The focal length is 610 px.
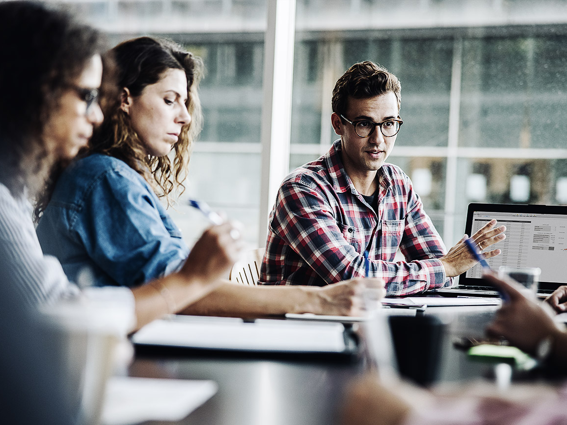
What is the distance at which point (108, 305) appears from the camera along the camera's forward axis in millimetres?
549

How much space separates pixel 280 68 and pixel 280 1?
37cm

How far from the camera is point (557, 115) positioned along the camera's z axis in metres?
3.51

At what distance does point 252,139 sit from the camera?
4382 mm

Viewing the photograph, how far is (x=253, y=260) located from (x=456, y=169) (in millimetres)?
1933

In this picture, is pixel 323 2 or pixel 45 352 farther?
pixel 323 2

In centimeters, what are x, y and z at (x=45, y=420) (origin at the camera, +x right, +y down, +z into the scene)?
(-24, 21, 61)

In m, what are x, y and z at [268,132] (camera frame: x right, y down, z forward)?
(-0.08, -0.45, 3.44)

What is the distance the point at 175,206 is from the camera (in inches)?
81.1

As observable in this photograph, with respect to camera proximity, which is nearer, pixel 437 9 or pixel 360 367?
pixel 360 367

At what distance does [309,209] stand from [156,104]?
25.8 inches

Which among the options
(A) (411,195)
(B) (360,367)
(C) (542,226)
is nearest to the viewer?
(B) (360,367)

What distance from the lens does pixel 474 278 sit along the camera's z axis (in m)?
2.14

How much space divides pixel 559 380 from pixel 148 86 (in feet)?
4.06

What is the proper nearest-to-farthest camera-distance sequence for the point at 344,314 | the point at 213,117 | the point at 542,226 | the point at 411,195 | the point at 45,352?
1. the point at 45,352
2. the point at 344,314
3. the point at 542,226
4. the point at 411,195
5. the point at 213,117

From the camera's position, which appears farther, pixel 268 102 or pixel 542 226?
pixel 268 102

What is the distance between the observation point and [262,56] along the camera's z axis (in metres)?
4.19

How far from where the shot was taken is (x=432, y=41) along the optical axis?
377cm

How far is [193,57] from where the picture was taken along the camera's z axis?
181 cm

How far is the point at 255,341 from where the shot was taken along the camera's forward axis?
1.08 meters

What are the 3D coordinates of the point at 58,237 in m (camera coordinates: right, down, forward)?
(-0.52, 0.06, 1.42)

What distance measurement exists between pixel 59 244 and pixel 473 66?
3.00m

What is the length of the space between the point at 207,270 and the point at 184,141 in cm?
97
